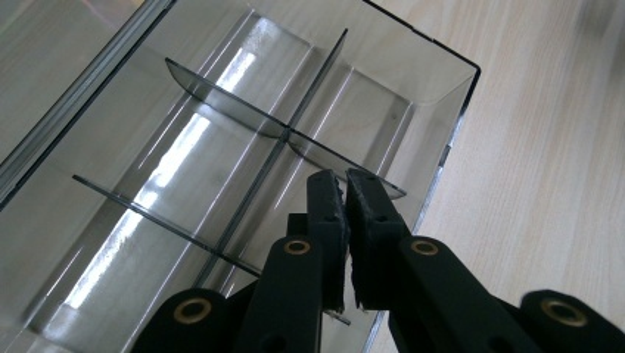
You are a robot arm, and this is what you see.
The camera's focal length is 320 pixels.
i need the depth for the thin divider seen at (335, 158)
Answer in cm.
About 14.5 cm.
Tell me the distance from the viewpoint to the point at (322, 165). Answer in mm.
Roughly 162 mm.
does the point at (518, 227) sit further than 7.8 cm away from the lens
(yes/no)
Yes
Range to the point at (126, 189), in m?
It's roughly 0.145 m from the lens.
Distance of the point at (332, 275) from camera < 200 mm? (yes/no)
Yes
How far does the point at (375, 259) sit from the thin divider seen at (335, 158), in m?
About 0.073 m, straight-line.
